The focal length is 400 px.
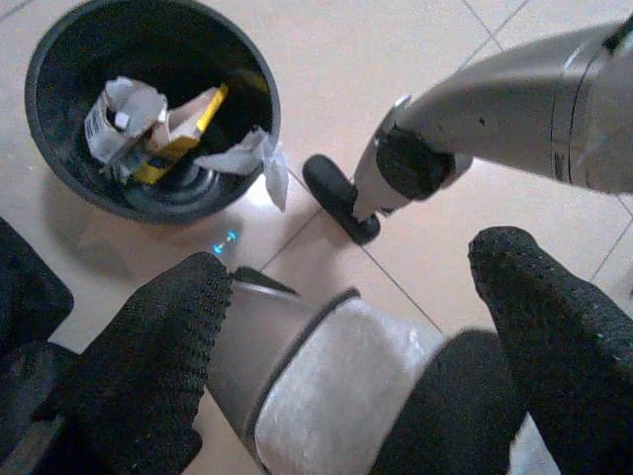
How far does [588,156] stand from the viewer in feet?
0.696

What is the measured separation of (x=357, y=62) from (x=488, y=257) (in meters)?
0.668

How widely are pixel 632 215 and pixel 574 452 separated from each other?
1.038 m

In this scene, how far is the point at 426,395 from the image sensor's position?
125mm

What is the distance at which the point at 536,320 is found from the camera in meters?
0.073

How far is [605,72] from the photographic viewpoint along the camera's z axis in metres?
0.189

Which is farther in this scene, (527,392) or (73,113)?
(73,113)

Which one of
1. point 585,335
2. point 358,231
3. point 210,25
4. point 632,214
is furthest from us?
point 632,214

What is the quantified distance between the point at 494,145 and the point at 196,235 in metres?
0.465

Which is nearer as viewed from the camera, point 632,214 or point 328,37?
point 328,37

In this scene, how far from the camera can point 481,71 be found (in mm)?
261

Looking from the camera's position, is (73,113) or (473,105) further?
(73,113)

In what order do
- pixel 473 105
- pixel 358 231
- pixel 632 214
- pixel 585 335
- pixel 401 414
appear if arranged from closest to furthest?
pixel 585 335 < pixel 401 414 < pixel 473 105 < pixel 358 231 < pixel 632 214

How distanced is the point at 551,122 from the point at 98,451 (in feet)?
0.821

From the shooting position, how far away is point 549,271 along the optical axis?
75 millimetres

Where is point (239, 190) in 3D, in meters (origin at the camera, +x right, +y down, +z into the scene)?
(-0.089, -0.056, 0.450)

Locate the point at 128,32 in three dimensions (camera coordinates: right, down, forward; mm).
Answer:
(-218, -239, 452)

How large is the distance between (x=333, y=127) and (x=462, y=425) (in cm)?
61.3

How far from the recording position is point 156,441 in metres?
0.068

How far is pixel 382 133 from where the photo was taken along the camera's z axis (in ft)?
1.285

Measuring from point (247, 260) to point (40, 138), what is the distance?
12.91 inches

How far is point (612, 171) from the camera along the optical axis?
20.6 cm

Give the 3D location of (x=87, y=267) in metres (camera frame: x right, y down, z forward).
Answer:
(-0.334, 0.039, 0.574)
